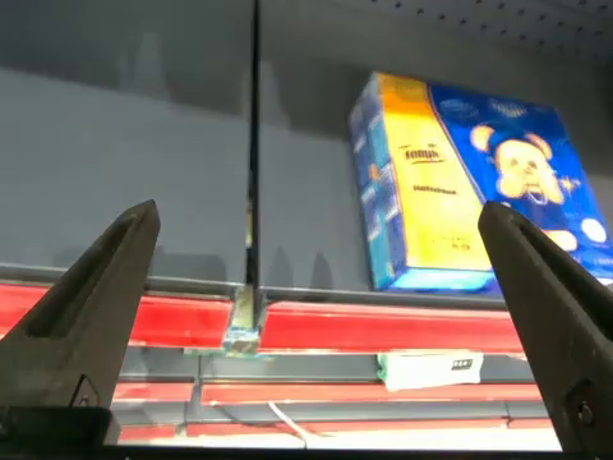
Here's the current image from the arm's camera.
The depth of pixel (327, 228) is 11.5 inches.
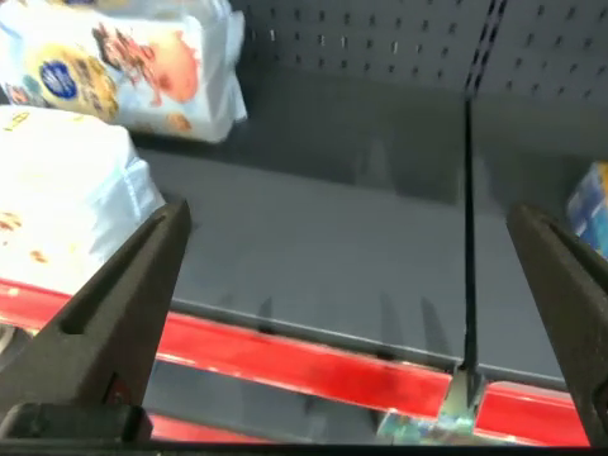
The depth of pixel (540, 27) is 14.8 inches.
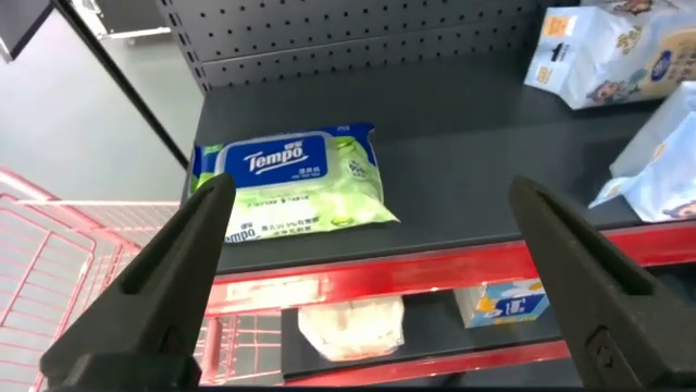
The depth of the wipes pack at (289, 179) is 12.4 inches.
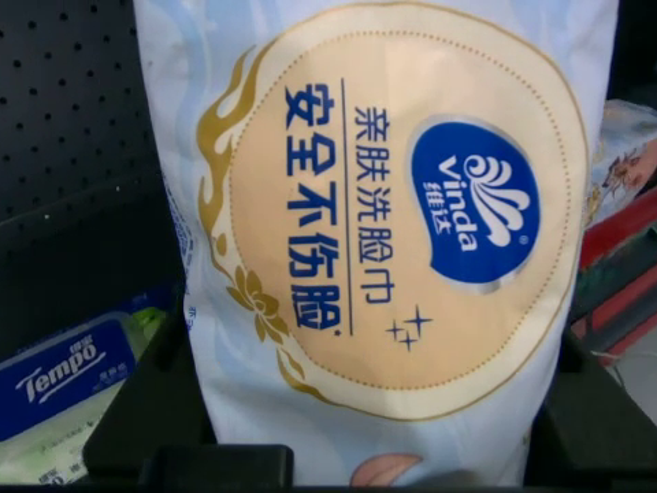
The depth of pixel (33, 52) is 13.5 inches.
